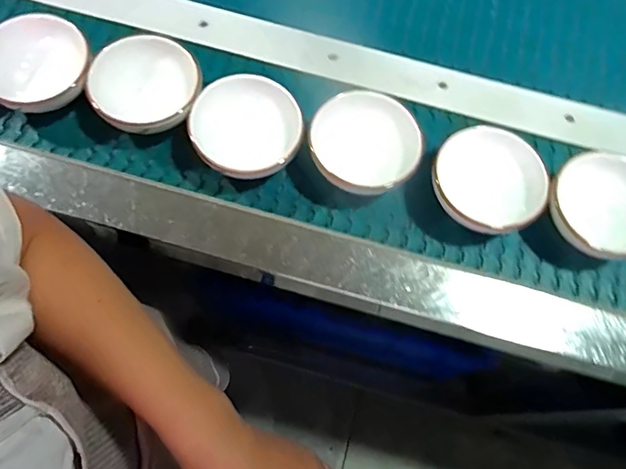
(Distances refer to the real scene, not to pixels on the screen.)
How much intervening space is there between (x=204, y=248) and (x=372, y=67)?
0.291 metres

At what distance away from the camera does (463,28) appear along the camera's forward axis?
2.017 feet

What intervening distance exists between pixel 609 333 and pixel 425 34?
0.385m

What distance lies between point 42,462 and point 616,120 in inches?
24.74

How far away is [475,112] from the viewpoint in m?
0.574

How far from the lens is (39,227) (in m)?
0.322

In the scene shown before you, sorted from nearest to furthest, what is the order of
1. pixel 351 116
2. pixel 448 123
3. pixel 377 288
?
pixel 377 288 → pixel 351 116 → pixel 448 123

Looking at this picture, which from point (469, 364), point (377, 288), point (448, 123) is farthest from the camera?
point (469, 364)

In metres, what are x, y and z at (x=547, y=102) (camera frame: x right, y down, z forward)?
(0.267, -0.151, 0.582)

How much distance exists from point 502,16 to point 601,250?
322 millimetres

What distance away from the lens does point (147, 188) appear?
1.530ft

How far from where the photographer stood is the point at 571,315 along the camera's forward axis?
1.456 feet

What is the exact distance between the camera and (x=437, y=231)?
0.518 meters

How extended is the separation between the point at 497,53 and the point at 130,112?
0.427 metres

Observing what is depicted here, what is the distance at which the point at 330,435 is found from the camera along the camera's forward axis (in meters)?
1.261

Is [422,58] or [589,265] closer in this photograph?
[589,265]

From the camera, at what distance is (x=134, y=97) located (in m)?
0.537

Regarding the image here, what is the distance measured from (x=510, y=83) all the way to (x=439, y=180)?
19.2cm

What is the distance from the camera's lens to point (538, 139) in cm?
56.7

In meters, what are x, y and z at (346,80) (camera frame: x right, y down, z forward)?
(0.038, -0.174, 0.576)

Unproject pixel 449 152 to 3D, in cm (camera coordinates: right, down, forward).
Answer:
(13.3, -8.0, 49.4)

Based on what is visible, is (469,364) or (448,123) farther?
(469,364)

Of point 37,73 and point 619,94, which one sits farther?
point 619,94
